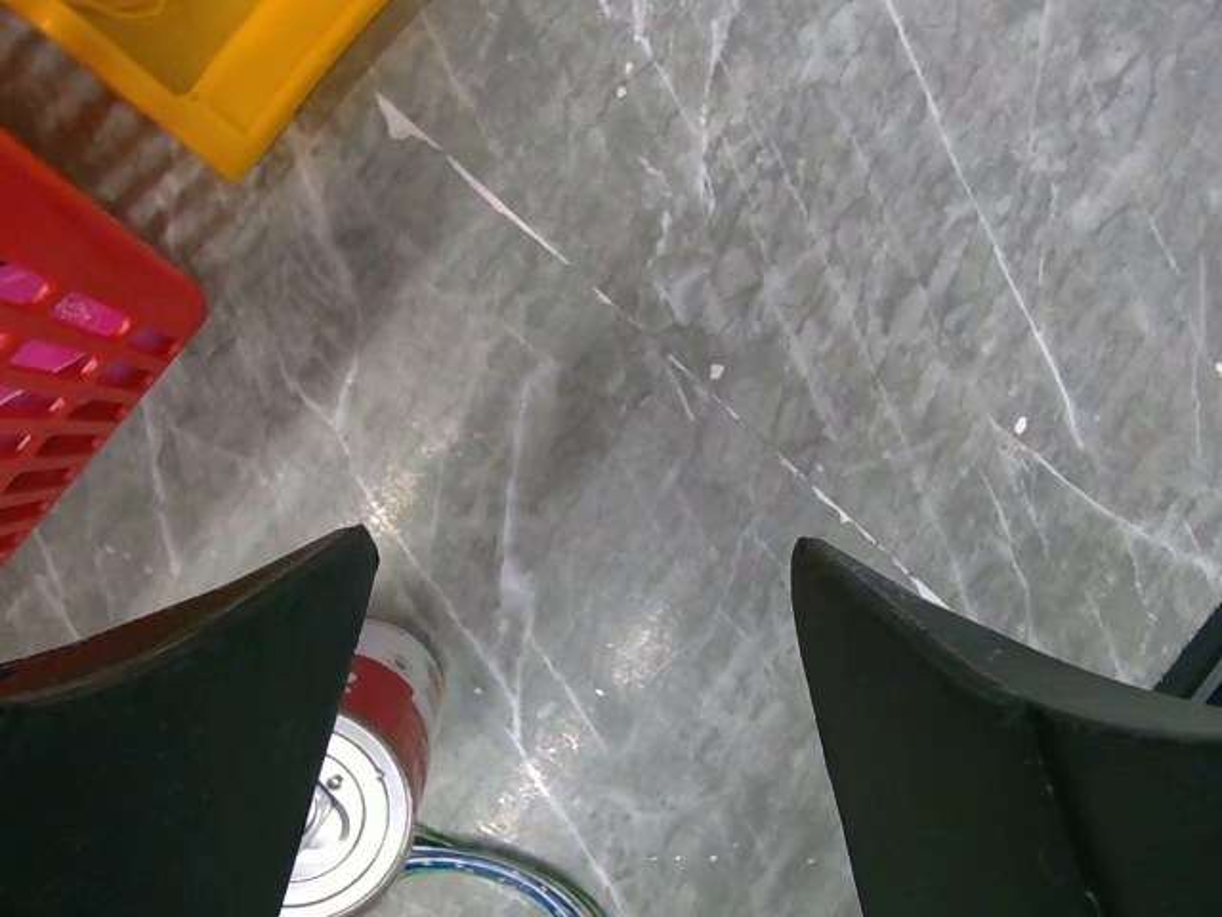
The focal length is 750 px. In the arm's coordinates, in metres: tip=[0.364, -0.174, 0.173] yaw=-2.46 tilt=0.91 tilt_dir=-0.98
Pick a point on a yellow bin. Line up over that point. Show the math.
Yellow bin: pixel (218, 71)
Spot straight below the gripper: (549, 513)
Offset right in the picture ≈ -0.114 m
Offset up in the picture ≈ 0.148 m
Picture right, in the arm's axes = (cos(yaw), sin(yaw)) = (cos(-2.46), sin(-2.46)) = (-0.777, -0.630)
Picture up, in the arm's axes = (-sin(yaw), cos(yaw)) = (0.630, -0.777)
Move = offset right * picture right + offset up * picture up = -0.114 * (-0.777, -0.630) + 0.148 * (0.630, -0.777) = (0.182, -0.043) m
Target = tip + move = (0.364, -0.174) + (0.182, -0.043) = (0.546, -0.217) m
Length of the move = sqrt(0.182^2 + (-0.043)^2) = 0.187 m
Lined up already (within 0.02 m)? 0.187 >= 0.02, so no
